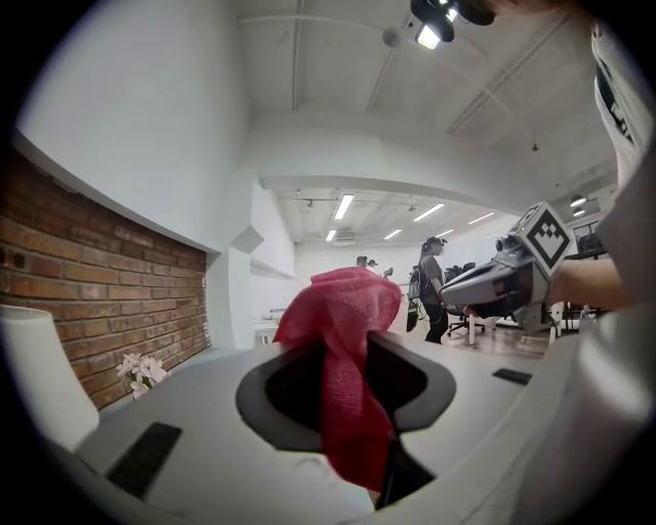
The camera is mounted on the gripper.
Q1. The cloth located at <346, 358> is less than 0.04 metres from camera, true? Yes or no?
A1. No.

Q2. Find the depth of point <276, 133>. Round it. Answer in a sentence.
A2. Point <276, 133> is at a depth of 1.29 metres.

